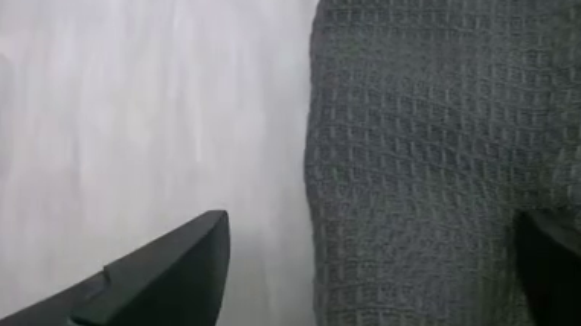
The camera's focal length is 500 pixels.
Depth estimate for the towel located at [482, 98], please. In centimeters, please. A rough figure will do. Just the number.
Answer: 11
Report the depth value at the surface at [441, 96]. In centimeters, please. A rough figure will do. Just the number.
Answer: 11
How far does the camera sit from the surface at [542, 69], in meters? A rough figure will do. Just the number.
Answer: 0.11
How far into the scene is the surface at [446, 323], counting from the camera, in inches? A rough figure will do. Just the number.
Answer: 4
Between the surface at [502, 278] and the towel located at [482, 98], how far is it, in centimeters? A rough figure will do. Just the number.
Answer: 4
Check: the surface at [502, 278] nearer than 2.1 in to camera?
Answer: No
